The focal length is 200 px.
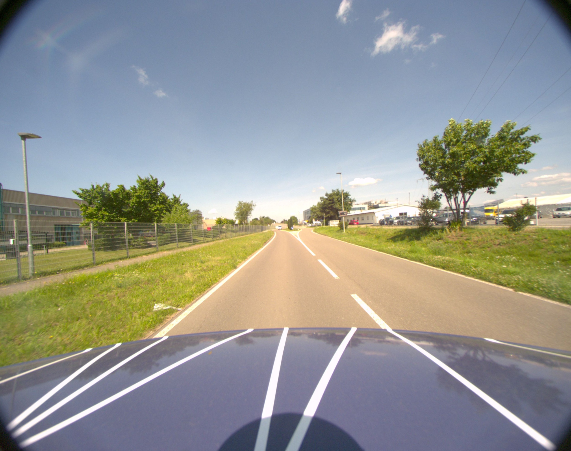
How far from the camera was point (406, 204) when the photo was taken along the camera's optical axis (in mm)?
65537

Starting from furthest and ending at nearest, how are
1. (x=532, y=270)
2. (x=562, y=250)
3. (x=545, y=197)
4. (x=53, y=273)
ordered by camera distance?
1. (x=545, y=197)
2. (x=53, y=273)
3. (x=562, y=250)
4. (x=532, y=270)

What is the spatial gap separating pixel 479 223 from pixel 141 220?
37.3 metres

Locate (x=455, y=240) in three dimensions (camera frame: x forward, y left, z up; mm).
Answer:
(10894, -9169, -691)

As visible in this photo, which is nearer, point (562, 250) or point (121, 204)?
point (562, 250)

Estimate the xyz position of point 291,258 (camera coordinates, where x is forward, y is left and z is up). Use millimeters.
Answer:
(10226, -258, -1573)

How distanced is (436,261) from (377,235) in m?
12.5

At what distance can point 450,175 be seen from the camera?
416 inches

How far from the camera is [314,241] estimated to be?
20.0m

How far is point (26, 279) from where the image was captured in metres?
7.06

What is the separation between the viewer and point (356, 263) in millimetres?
8433

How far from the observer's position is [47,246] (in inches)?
292

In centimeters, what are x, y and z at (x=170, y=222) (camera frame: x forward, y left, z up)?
(1971, 1143, 56)

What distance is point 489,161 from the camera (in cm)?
962

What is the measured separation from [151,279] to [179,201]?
32848mm

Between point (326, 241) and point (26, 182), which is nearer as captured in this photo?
point (26, 182)

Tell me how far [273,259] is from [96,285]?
259 inches

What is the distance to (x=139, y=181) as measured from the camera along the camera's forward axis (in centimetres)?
2360

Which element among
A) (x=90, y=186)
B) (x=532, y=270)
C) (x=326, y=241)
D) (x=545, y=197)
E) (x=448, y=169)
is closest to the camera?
(x=532, y=270)

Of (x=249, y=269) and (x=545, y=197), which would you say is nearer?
(x=249, y=269)

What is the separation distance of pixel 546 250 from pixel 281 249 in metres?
12.0

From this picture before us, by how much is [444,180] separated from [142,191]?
27490mm

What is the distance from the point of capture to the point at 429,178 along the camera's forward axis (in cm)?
1213
